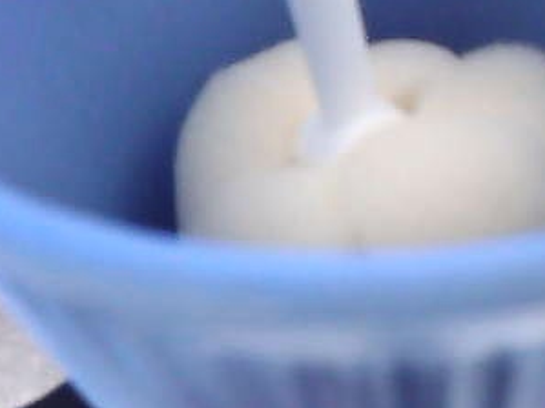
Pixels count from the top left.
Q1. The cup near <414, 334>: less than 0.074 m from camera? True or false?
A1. True.

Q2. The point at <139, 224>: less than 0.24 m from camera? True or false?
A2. True.

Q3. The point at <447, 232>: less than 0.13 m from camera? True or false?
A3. True.

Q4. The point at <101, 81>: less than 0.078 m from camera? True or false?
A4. False.

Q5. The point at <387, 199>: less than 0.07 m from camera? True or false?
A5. False.

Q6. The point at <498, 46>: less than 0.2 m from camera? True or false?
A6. True.

